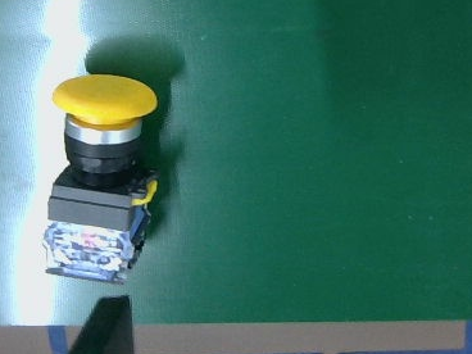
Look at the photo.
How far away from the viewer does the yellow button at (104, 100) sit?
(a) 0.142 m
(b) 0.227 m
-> (b) 0.227 m
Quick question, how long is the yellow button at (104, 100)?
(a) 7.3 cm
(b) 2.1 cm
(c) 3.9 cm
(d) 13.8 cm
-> (c) 3.9 cm
